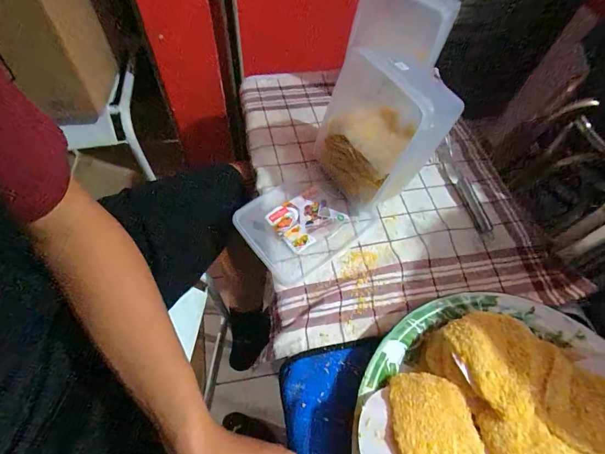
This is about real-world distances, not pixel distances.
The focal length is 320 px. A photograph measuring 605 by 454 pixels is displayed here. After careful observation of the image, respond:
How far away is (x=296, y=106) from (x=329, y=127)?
115 millimetres

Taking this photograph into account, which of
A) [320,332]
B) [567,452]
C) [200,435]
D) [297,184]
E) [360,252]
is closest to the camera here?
[200,435]

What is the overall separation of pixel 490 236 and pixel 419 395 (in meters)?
0.307

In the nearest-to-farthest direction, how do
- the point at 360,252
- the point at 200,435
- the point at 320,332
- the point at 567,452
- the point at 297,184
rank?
the point at 200,435 < the point at 567,452 < the point at 320,332 < the point at 360,252 < the point at 297,184

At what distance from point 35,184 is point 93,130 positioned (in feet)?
1.839

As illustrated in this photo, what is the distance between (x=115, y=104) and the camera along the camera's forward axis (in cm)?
71.1

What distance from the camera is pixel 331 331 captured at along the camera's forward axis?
1.442 feet

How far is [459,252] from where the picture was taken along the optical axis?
51.6cm

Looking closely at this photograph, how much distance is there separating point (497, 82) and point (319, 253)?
617 mm

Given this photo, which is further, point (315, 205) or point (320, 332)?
point (315, 205)

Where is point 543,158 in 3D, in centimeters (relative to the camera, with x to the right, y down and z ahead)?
(45.0, -12.8, 60.3)

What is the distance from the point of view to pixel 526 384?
0.341 m

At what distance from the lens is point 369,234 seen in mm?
524

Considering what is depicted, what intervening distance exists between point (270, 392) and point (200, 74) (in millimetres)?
836

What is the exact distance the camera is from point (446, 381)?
36.4 centimetres

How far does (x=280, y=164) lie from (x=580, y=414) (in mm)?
516

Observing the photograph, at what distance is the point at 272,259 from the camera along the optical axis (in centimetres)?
48.6

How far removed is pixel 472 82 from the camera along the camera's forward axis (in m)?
0.759

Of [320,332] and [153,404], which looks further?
[320,332]

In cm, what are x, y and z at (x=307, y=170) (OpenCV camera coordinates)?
(0.9, -10.1, 58.3)

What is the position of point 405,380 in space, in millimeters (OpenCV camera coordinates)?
(117, 174, 367)

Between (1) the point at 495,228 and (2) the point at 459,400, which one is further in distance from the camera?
(1) the point at 495,228

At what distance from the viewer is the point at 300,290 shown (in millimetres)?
469
